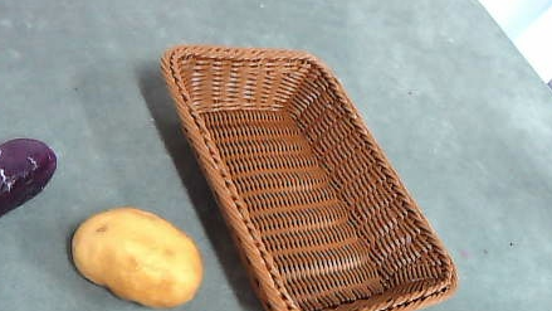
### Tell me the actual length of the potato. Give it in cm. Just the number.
9.2

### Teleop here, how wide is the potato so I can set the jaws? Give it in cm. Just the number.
6.2

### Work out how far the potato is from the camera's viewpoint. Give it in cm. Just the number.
38.6

